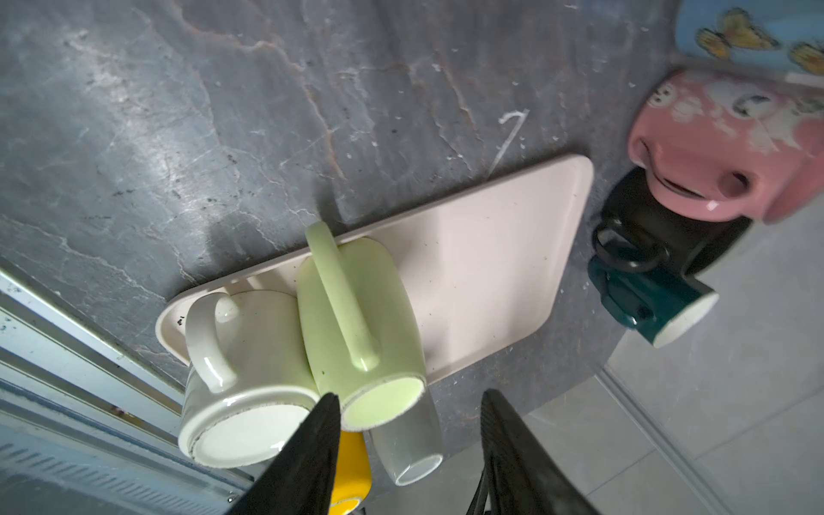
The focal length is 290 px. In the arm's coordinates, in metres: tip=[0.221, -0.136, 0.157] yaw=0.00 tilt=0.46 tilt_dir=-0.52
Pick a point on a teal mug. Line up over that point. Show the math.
Teal mug: at (659, 303)
Going straight down, the gripper lands at: (323, 190)
Offset right in the image ≈ 0.323 m
Offset up in the image ≈ -0.152 m
Image right, in the arm's axes = (cos(yaw), sin(yaw)) = (cos(0.00), sin(0.00)) = (1.000, 0.000)
Image up, in the arm's axes = (-sin(yaw), cos(yaw)) = (0.000, 1.000)
Move = offset right × image right + offset up × image up = 0.323 × (1.000, 0.000) + (-0.152) × (0.000, 1.000) = (0.323, -0.152) m
Goal = tip + move = (0.221, -0.136) + (0.323, -0.152) = (0.544, -0.288) m
Length of the move = √(0.323² + (-0.152)²) = 0.357 m
Lined up already (within 0.02 m)? 0.357 ≥ 0.02, so no
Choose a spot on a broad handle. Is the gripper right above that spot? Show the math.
Broad handle: at (210, 363)
Going straight down, the gripper lands at: (323, 190)
Offset right in the image ≈ -0.083 m
Offset up in the image ≈ -0.049 m
Image right, in the arm's axes = (cos(yaw), sin(yaw)) = (cos(0.00), sin(0.00)) = (1.000, 0.000)
Image up, in the arm's axes = (-sin(yaw), cos(yaw)) = (0.000, 1.000)
Move = offset right × image right + offset up × image up = -0.083 × (1.000, 0.000) + (-0.049) × (0.000, 1.000) = (-0.083, -0.049) m
Goal = tip + move = (0.221, -0.136) + (-0.083, -0.049) = (0.138, -0.185) m
Length of the move = √((-0.083)² + (-0.049)²) = 0.096 m
Lined up (within 0.02 m)? 0.096 ≥ 0.02, so no
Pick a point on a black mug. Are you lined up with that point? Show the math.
Black mug: at (682, 243)
Going straight down, the gripper lands at: (323, 190)
Offset right in the image ≈ 0.305 m
Offset up in the image ≈ -0.073 m
Image right, in the arm's axes = (cos(yaw), sin(yaw)) = (cos(0.00), sin(0.00)) = (1.000, 0.000)
Image up, in the arm's axes = (-sin(yaw), cos(yaw)) = (0.000, 1.000)
Move = offset right × image right + offset up × image up = 0.305 × (1.000, 0.000) + (-0.073) × (0.000, 1.000) = (0.305, -0.073) m
Goal = tip + move = (0.221, -0.136) + (0.305, -0.073) = (0.526, -0.209) m
Length of the move = √(0.305² + (-0.073)²) = 0.314 m
Lined up (within 0.02 m)? 0.314 ≥ 0.02, so no
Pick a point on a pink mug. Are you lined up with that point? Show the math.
Pink mug: at (725, 136)
Going straight down, the gripper lands at: (323, 190)
Offset right in the image ≈ 0.286 m
Offset up in the image ≈ 0.022 m
Image right, in the arm's axes = (cos(yaw), sin(yaw)) = (cos(0.00), sin(0.00)) = (1.000, 0.000)
Image up, in the arm's axes = (-sin(yaw), cos(yaw)) = (0.000, 1.000)
Move = offset right × image right + offset up × image up = 0.286 × (1.000, 0.000) + 0.022 × (0.000, 1.000) = (0.286, 0.022) m
Goal = tip + move = (0.221, -0.136) + (0.286, 0.022) = (0.507, -0.114) m
Length of the move = √(0.286² + 0.022²) = 0.287 m
Lined up (within 0.02 m)? 0.287 ≥ 0.02, so no
